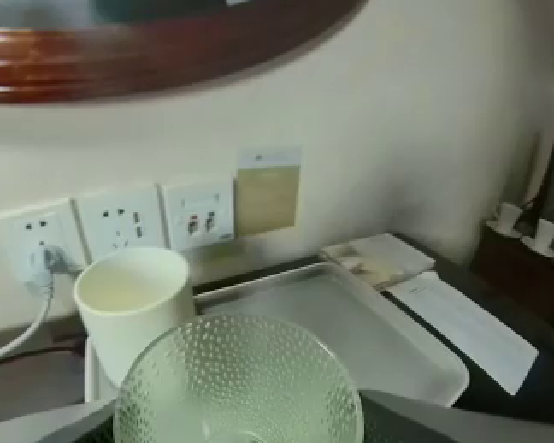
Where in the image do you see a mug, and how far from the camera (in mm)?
(134,300), 176 mm

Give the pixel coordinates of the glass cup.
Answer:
[236, 426]

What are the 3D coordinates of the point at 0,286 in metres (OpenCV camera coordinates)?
(-0.324, 0.063, 0.194)

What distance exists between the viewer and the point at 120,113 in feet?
0.773

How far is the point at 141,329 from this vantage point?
0.435ft

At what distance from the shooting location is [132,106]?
241 millimetres

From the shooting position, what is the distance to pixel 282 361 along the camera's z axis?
0.292 ft

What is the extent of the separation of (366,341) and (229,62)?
0.327m

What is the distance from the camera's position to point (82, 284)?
142mm

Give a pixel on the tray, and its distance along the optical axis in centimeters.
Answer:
(377,324), 27.4 centimeters

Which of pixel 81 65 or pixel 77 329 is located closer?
pixel 81 65

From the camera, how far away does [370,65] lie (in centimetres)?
39.0

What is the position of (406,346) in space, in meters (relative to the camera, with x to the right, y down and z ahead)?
(0.142, 0.127, 0.246)

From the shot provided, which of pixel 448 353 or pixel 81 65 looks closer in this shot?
pixel 81 65

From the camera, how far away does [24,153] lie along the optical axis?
189mm

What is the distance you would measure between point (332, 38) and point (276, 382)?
41.7 centimetres

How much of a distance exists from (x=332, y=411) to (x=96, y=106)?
0.310 metres

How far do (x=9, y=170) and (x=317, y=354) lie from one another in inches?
12.56

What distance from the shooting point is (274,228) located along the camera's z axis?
1.281ft

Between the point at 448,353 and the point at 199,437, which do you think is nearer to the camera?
the point at 199,437
